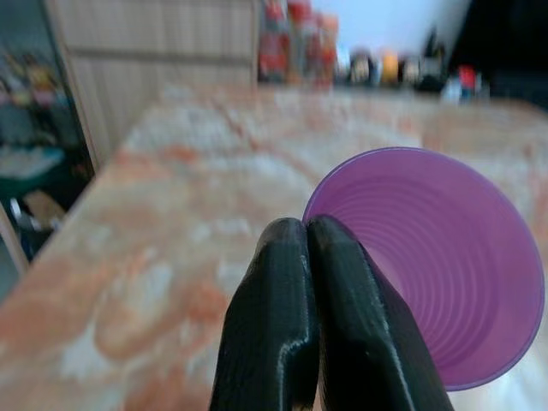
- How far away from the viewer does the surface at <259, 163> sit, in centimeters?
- Approx. 48.2 centimeters
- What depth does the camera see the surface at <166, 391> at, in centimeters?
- Approx. 22.2 centimeters
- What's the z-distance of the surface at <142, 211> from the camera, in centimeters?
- Approx. 38.0 centimeters
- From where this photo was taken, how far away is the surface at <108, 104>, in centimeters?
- Approx. 111.8 centimeters
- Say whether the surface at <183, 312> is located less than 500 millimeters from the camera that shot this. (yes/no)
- Yes
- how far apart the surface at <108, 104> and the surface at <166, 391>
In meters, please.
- Approx. 1.104 meters
